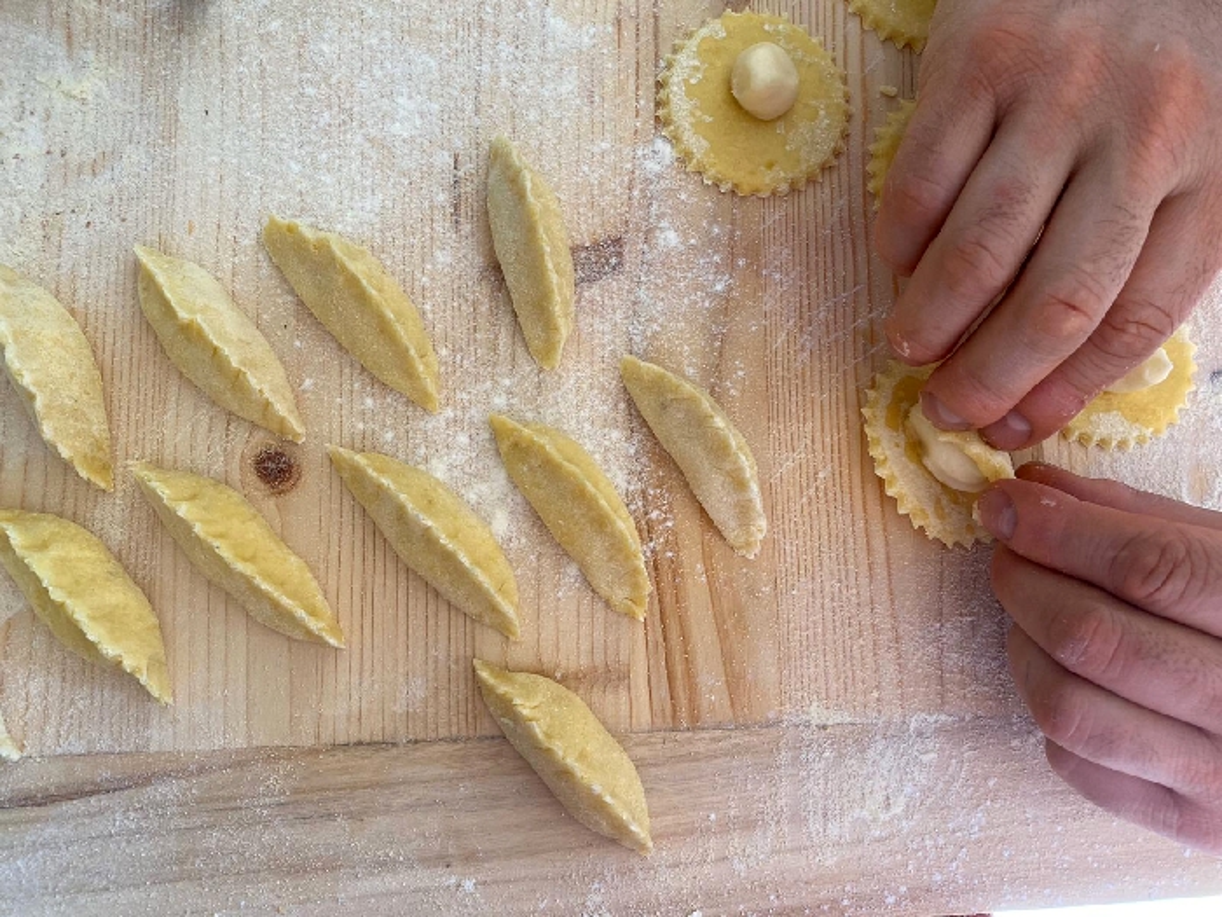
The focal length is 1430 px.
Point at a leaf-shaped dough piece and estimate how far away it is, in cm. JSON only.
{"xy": [531, 252], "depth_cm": 32.4}
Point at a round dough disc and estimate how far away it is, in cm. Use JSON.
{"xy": [741, 131], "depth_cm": 33.6}
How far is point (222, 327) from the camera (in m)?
0.320
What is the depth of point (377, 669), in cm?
32.0
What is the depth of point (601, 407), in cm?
32.9
